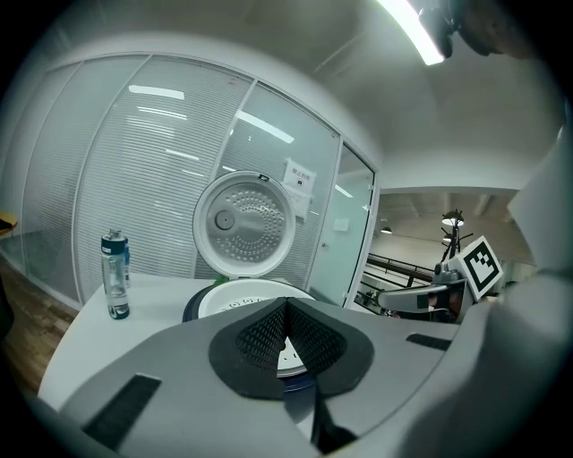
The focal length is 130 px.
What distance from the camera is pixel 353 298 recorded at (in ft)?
6.111

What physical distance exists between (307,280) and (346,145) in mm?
1681

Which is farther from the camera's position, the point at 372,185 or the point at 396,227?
the point at 396,227

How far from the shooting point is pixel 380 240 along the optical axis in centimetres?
467.4

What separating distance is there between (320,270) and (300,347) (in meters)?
2.443

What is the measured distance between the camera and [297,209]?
1.190 m

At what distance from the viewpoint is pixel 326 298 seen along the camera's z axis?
2.130 metres

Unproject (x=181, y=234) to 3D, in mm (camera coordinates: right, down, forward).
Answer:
(-709, 30, 788)

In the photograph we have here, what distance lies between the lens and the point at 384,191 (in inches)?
73.03

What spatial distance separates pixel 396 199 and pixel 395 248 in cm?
200.9

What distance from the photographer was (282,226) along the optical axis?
390 millimetres

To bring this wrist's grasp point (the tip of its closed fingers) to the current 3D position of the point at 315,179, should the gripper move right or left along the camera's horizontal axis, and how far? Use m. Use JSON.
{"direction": "right", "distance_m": 0.288}

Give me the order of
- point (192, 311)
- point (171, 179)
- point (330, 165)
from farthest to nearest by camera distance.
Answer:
point (330, 165)
point (171, 179)
point (192, 311)

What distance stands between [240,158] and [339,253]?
76.36 inches

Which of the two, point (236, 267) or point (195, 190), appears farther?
point (195, 190)

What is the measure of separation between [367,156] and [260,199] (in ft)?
6.641

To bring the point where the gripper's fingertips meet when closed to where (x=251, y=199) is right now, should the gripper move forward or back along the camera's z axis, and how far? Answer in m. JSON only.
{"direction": "forward", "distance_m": 0.215}

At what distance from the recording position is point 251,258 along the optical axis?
339mm

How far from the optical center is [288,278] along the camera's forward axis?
126.7 centimetres

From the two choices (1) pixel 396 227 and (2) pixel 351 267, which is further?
(1) pixel 396 227

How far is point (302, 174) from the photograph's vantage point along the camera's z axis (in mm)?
1164

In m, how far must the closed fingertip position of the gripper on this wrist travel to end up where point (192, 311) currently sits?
0.169

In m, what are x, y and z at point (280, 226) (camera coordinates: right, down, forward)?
(-0.013, -0.010, 0.387)

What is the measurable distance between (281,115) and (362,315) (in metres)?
1.436

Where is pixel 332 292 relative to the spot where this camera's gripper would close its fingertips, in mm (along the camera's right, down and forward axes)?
(775, 987, 1942)

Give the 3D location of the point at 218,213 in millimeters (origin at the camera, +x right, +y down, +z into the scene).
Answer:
(-146, -38, 278)

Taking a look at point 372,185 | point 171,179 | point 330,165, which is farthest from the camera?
point 372,185
